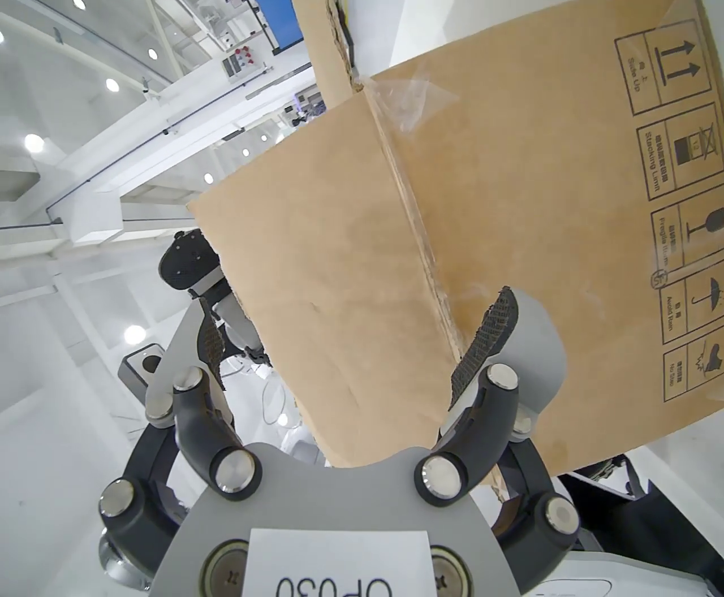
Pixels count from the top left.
Q1. Find the distance between the spot at <115, 139> and the camera. Measure in m. Digits only.
A1. 3.57

Q2. what is distance between the spot at <294, 79> and the spot at <110, 256>
Measure in m. Digits only.
A2. 3.81

Q3. From where this photo was taken, how far away is the spot at <78, 134>? Measure in m. Digits only.
A3. 3.49

Q4. Tell me the distance from the viewpoint to the spot at <294, 79>. Measure in m. Digits only.
A4. 3.86

